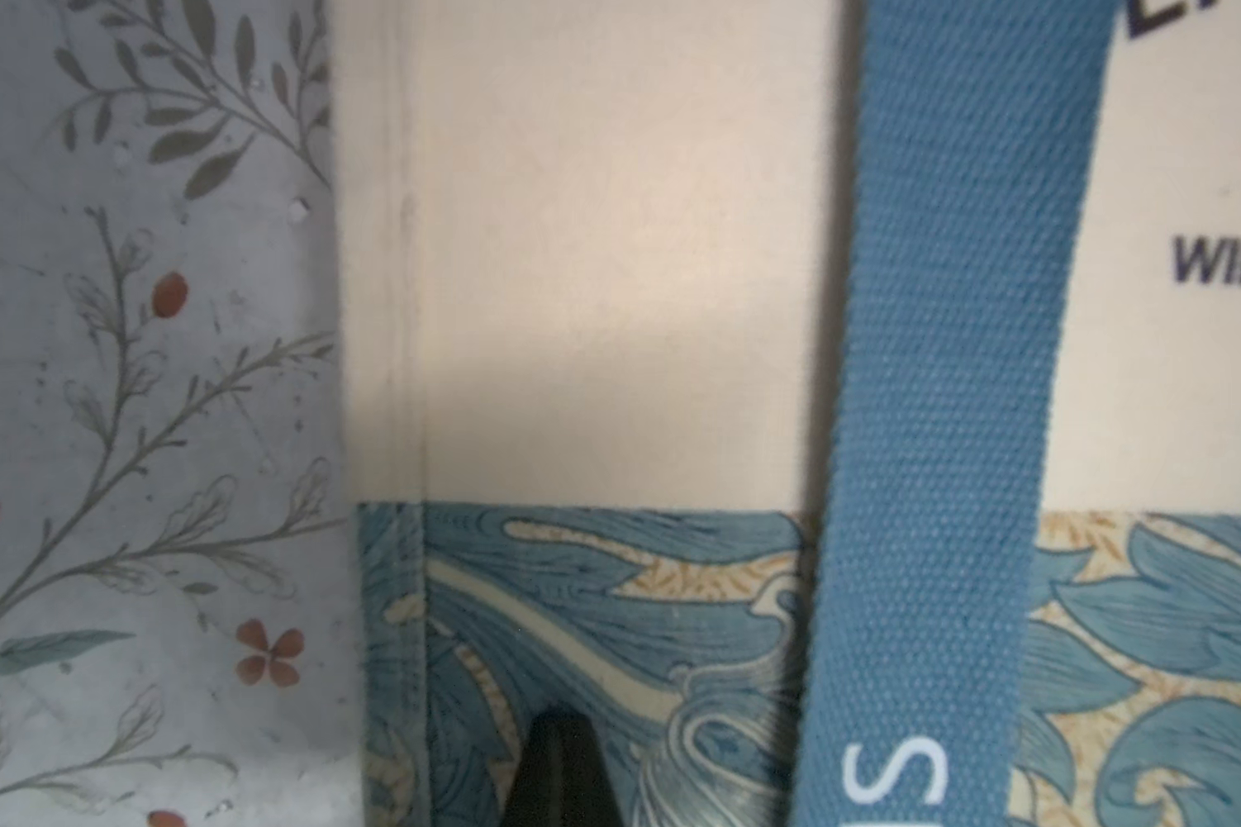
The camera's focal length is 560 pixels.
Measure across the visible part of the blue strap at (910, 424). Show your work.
Physical size: about 3.2 cm
Edges: (838, 417), (1043, 437)
Apparent size = sqrt((1043 - 838)^2 + (437 - 417)^2) = 206 px
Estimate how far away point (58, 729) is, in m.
0.111
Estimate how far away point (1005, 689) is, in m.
0.092
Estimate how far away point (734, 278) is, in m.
0.085
